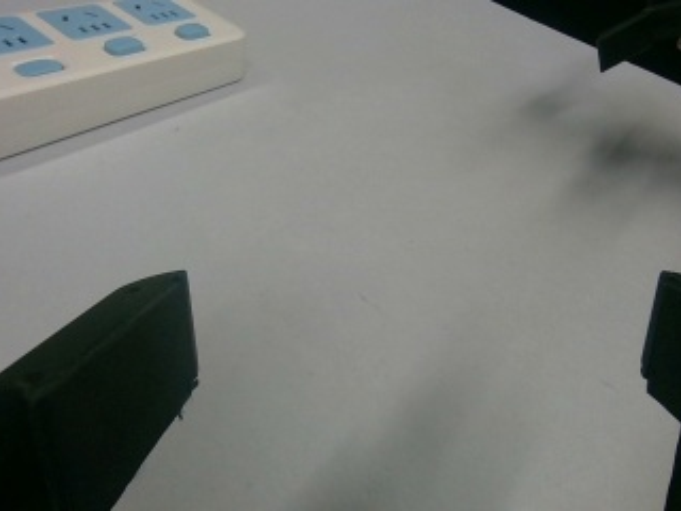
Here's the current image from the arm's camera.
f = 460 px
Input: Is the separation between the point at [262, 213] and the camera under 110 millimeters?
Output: no
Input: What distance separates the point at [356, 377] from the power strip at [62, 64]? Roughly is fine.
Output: roughly 198 millimeters
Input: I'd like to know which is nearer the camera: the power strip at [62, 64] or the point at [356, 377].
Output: the point at [356, 377]
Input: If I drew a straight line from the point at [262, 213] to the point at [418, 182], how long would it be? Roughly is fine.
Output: roughly 94 millimeters
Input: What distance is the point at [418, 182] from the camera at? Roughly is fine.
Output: roughly 265 millimeters
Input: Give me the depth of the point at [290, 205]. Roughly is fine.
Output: roughly 234 millimeters
